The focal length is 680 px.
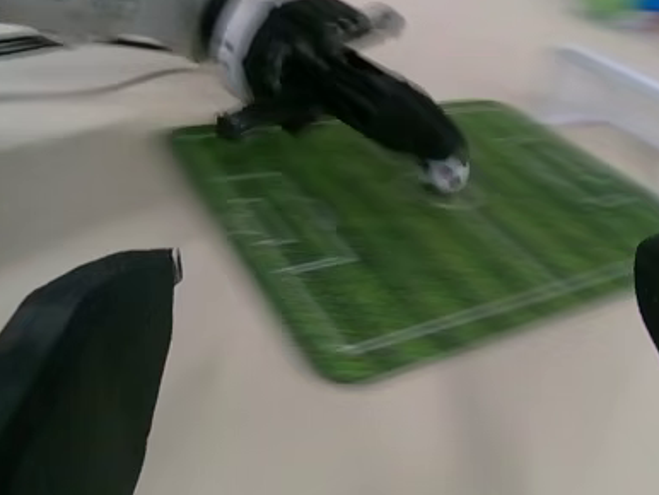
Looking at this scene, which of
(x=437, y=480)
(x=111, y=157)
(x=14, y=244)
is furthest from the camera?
(x=111, y=157)

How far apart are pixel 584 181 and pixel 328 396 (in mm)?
219

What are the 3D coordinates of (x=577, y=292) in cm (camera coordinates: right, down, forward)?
(10.2, 1.9, 27.1)

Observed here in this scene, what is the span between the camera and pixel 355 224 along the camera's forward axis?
29.7 centimetres

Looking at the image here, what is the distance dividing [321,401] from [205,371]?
38 millimetres

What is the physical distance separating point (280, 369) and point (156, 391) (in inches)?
5.08

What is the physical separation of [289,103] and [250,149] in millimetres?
33

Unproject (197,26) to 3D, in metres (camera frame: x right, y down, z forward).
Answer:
(-0.067, -0.112, 0.342)

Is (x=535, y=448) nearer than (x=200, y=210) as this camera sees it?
Yes

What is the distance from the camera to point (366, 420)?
0.677ft

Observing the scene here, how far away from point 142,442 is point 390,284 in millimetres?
180

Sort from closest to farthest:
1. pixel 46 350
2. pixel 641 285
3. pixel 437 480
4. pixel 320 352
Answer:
pixel 46 350
pixel 641 285
pixel 437 480
pixel 320 352

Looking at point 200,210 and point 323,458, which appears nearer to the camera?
point 323,458

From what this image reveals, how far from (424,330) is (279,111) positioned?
14.5cm

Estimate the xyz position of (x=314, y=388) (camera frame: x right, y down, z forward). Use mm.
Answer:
(-4, 44, 216)

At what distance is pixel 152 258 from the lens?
0.10m

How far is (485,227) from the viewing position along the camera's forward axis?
307 millimetres

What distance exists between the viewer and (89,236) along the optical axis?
27.3 cm

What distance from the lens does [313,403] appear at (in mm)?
211

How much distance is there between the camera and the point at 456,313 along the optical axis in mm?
252

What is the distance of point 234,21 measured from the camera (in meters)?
0.32

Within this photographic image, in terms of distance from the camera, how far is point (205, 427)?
0.20 meters

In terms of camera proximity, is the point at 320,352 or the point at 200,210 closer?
the point at 320,352
